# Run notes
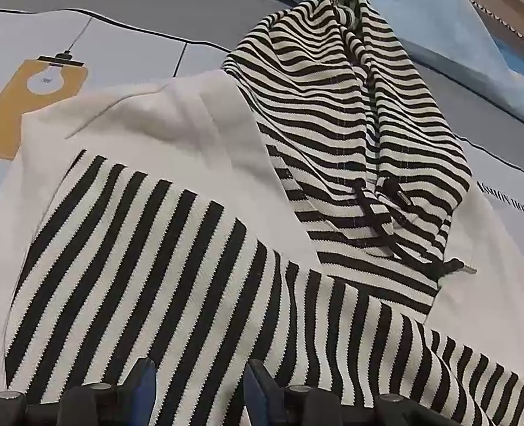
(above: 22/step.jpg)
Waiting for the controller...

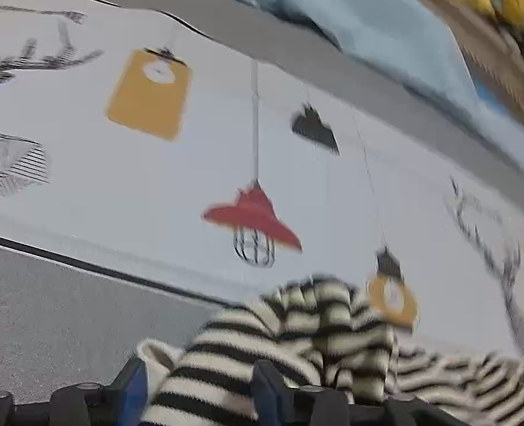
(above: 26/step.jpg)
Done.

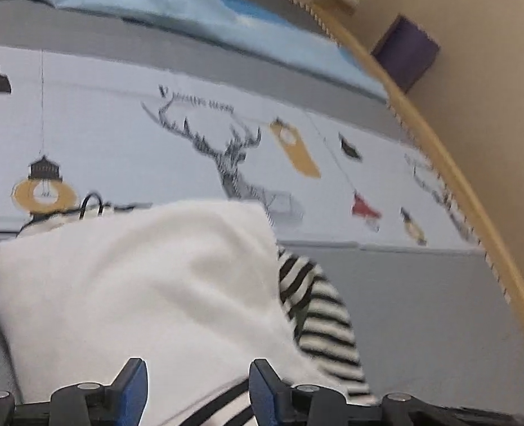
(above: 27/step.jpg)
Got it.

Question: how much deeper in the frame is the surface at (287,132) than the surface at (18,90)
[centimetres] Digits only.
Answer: 26.3

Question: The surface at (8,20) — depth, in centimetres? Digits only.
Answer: 47.1

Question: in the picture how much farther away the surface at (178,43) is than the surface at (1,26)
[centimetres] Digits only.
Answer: 21.7

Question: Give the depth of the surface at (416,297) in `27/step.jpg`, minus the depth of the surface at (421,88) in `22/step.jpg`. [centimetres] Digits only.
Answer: 13.1

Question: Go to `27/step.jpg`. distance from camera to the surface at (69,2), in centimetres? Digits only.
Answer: 57.7

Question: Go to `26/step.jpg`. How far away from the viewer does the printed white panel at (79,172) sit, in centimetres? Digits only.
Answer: 22.9

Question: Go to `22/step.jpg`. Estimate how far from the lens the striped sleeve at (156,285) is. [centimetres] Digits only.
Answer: 20.3

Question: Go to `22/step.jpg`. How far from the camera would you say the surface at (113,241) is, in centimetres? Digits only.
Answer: 20.8

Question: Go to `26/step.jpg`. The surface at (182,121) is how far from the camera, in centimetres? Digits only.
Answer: 30.3

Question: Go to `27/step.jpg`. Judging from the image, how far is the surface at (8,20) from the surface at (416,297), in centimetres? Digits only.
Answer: 70.2

